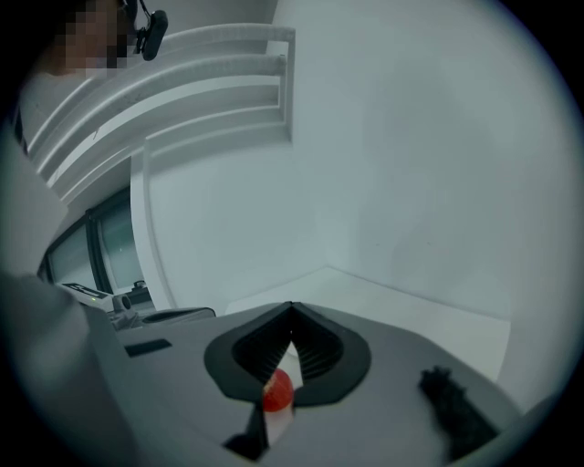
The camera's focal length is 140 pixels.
**What distance is there between the point at (241, 308) and the point at (293, 231)? In cm, please. Reply in plain English.**
In the real scene, the point at (241, 308) and the point at (293, 231) are separated by 48.2 cm, point to point.

**i need the depth for the point at (302, 204)
In cm, please. Reply in plain English.**
The point at (302, 204) appears at a camera distance of 80.3 cm.

**the point at (241, 308) or the point at (371, 197) nearer to camera
Reply in plain English.**
From the camera's viewpoint, the closer of the point at (241, 308) and the point at (371, 197) is the point at (371, 197).

**How far from the point at (183, 208) is the point at (371, 197)? In cm, please. Reply in plain English.**
The distance of the point at (371, 197) from the point at (183, 208) is about 86.2 cm.

